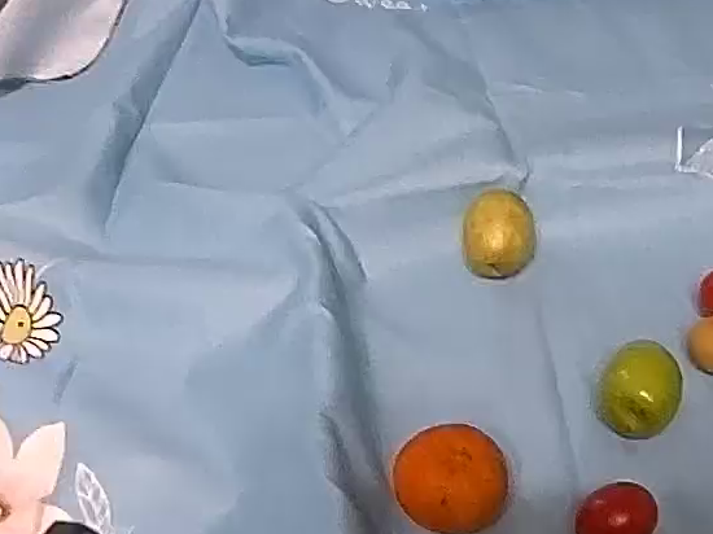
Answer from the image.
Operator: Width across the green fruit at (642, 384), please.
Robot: 33 mm
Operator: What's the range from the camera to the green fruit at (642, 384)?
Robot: 300 mm
